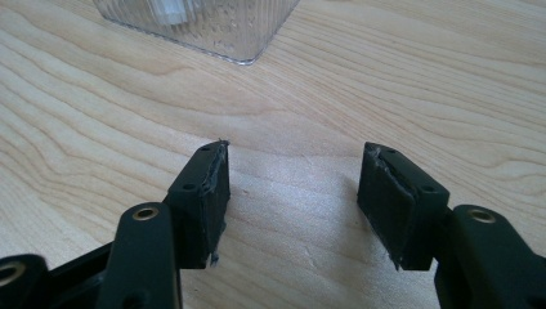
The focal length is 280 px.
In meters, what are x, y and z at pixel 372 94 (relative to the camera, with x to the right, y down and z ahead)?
(0.048, -0.029, 0.134)

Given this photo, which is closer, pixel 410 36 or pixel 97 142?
pixel 97 142

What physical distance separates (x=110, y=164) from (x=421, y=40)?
168 mm

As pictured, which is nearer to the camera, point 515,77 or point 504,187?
point 504,187

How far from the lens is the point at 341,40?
0.501 ft

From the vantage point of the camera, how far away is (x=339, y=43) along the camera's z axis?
5.97 inches

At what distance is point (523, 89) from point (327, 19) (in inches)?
4.14

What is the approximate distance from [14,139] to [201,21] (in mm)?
97

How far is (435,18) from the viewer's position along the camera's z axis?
163 mm

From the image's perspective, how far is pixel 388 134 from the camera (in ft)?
0.404

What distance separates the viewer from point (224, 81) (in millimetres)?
138

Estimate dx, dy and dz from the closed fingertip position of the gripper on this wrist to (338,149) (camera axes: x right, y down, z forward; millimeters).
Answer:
(19, -8, 7)

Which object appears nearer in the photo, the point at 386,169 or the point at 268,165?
the point at 386,169

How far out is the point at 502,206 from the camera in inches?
4.22

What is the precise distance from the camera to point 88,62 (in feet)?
0.472

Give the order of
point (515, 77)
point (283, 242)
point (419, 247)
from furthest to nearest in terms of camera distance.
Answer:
point (515, 77) → point (283, 242) → point (419, 247)

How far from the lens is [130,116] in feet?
0.416

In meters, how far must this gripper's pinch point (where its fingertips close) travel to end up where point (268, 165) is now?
0.011

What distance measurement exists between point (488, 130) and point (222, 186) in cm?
12.1

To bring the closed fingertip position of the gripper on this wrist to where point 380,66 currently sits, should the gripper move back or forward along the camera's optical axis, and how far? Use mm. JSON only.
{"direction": "forward", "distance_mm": 31}

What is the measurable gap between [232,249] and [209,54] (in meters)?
0.100

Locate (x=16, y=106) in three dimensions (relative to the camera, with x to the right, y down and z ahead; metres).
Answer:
(-0.120, -0.022, 0.130)

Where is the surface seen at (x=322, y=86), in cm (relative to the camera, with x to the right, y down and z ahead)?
(2.4, -3.3, 13.6)

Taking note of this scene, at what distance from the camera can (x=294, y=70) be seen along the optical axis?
0.464 ft

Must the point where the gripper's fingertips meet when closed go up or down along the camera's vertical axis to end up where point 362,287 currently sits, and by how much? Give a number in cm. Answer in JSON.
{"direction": "down", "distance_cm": 3.8}

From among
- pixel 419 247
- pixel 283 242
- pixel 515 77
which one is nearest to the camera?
pixel 419 247

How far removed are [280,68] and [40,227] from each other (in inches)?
4.74
